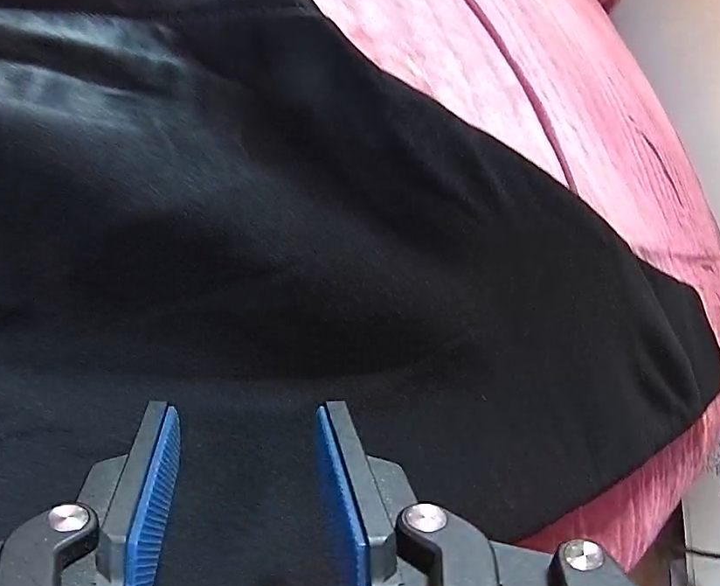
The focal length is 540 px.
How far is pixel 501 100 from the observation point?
0.368m

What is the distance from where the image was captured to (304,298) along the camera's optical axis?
167 millimetres

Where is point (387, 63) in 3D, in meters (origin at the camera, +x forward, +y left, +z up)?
(0.282, -0.019, 0.126)

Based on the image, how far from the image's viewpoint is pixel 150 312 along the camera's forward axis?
0.459 ft

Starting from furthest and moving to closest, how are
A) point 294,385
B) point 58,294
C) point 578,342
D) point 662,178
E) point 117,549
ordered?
point 662,178 → point 578,342 → point 294,385 → point 58,294 → point 117,549

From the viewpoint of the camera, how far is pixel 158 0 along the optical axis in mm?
176

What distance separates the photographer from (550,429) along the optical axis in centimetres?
24.0

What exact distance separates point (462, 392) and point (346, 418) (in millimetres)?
103

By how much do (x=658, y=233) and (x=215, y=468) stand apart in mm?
601

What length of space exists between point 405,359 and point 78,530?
0.139 metres

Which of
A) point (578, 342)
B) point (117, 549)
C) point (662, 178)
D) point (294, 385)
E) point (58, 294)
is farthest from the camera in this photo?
point (662, 178)

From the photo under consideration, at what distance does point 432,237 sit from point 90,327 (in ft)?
0.458

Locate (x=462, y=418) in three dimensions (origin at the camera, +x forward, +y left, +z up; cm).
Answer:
(20.6, -4.1, -4.9)

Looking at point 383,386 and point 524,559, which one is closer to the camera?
point 524,559

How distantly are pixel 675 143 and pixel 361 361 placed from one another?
1207mm

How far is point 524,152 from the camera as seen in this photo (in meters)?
0.356

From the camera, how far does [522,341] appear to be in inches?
9.58

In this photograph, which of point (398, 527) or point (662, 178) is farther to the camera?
point (662, 178)

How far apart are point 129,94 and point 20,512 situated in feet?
0.422

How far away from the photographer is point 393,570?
7.7cm

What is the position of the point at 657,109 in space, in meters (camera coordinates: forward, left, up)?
(1.079, -0.720, 0.407)

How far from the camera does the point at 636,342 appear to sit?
1.051ft
